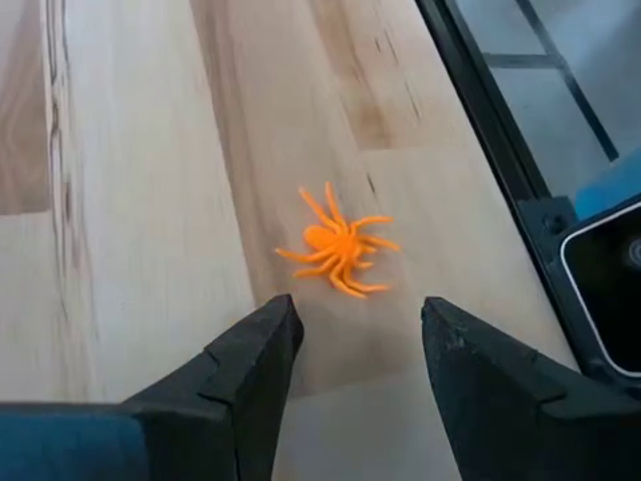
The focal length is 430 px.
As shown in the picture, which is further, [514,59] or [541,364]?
[514,59]

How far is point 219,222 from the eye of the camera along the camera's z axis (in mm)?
116

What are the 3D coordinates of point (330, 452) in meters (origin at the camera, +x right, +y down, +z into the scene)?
(0.002, 0.051, 0.103)

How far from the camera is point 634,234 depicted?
0.115m

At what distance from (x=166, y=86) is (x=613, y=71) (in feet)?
7.034

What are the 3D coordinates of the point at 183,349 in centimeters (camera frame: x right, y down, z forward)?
(-3.2, 2.6, 10.2)

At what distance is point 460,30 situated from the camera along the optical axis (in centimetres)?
17.8

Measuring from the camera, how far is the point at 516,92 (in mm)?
1501

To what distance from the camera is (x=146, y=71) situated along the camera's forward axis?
5.00 inches

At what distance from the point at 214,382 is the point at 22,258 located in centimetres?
6.6

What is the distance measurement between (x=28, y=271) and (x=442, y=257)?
110mm

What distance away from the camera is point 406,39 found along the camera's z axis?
0.167 m

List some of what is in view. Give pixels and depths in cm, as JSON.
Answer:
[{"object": "orange spider", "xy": [339, 247], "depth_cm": 12.2}]

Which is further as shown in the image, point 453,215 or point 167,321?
point 453,215

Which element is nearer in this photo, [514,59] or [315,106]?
[315,106]

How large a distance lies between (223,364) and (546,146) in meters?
1.613

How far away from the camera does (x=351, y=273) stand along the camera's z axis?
122mm

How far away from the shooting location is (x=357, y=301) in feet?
0.392
